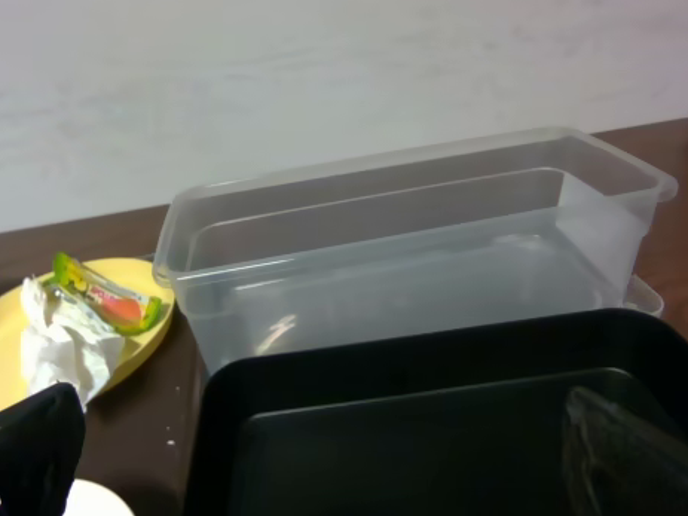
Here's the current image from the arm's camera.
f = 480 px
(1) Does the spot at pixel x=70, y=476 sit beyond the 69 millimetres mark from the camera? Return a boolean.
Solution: True
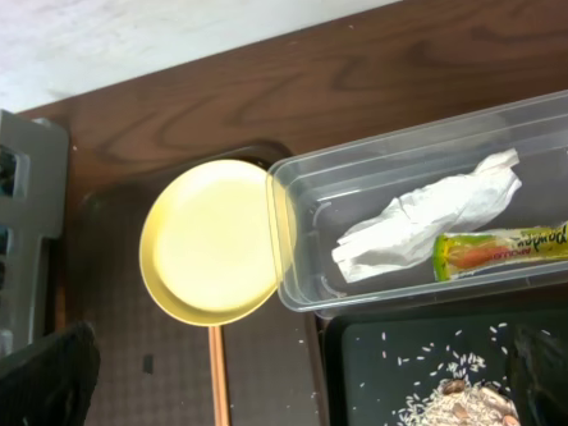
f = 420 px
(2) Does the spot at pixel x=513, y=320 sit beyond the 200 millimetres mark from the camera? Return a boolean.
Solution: True
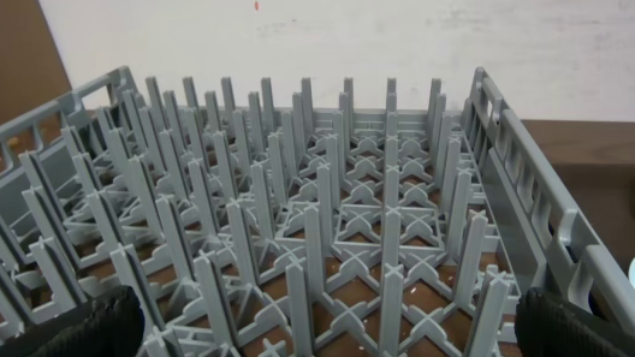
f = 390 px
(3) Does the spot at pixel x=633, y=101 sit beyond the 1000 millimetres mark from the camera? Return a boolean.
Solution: False
